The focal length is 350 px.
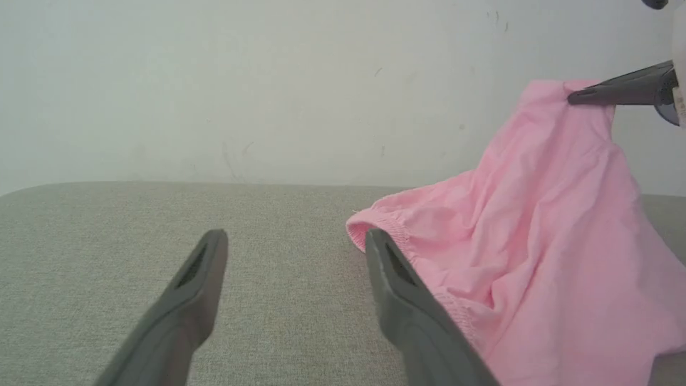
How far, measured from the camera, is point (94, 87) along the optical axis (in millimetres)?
503

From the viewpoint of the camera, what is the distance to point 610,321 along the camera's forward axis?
228mm

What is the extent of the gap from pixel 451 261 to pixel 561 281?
0.075 metres

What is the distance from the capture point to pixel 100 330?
21.9cm

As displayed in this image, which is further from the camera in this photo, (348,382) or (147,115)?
(147,115)

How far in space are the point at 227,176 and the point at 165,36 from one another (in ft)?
0.764

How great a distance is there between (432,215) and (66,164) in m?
0.609

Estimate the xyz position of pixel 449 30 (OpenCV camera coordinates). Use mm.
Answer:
(153, -236, 534)

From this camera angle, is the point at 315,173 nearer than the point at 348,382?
No

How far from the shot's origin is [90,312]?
232 millimetres

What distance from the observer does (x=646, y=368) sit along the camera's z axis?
0.694 feet

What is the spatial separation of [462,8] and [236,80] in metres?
0.344

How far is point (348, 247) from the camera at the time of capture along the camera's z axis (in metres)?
0.330

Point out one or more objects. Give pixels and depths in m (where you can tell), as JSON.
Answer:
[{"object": "pale wall", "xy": [210, 49], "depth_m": 0.504}, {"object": "garment", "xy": [559, 226]}]

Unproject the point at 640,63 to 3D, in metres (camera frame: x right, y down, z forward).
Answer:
(0.472, -0.207, 0.587)

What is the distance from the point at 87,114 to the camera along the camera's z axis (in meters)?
0.521

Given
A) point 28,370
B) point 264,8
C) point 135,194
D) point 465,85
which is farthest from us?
point 465,85

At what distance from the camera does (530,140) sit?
12.91 inches
